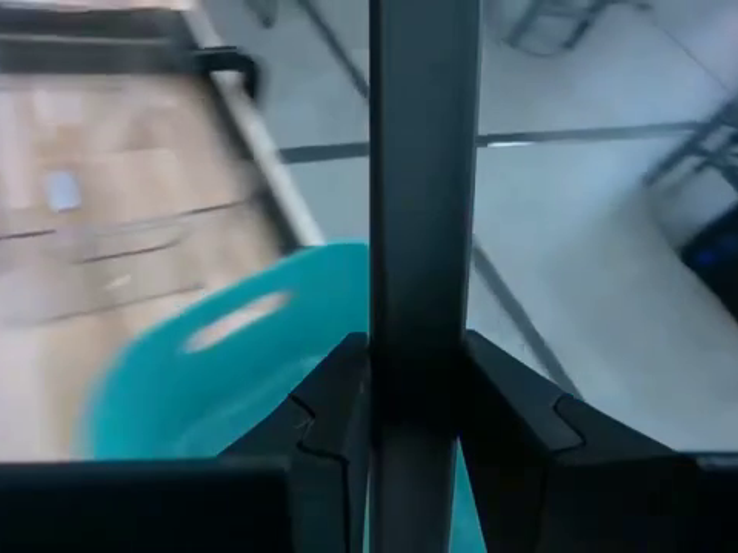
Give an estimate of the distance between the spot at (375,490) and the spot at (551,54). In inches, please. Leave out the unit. 141.5
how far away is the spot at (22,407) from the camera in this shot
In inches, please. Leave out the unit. 11.6
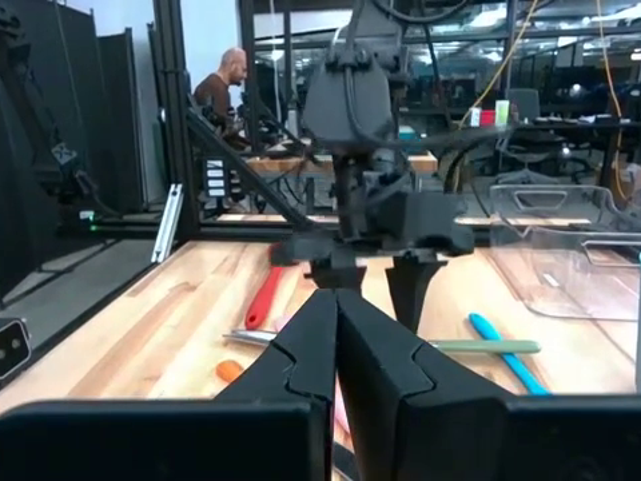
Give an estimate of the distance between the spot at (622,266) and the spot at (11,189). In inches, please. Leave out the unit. 114.1
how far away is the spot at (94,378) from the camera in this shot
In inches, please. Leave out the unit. 15.8
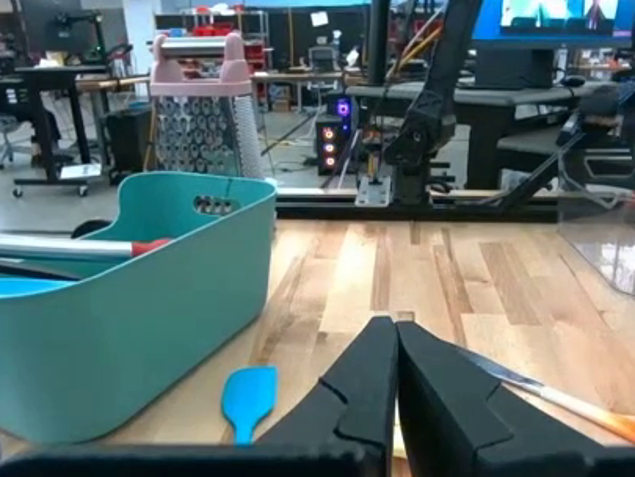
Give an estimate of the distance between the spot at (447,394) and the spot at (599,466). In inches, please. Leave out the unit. 1.5
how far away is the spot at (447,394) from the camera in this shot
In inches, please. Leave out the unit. 2.8
